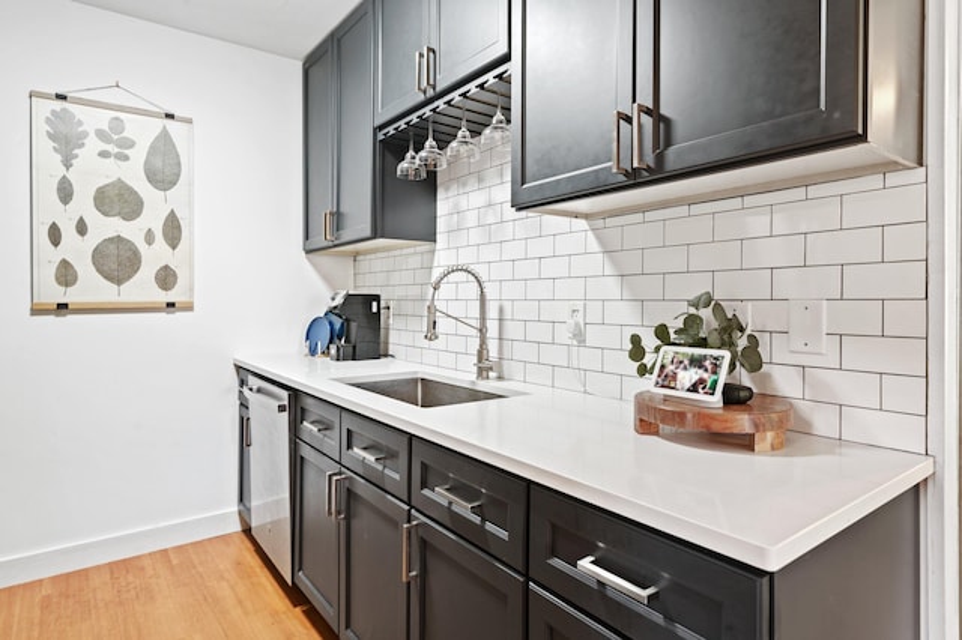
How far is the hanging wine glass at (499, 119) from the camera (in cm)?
185.5
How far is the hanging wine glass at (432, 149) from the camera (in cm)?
205.9
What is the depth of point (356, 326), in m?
2.801
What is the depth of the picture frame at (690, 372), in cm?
123.9
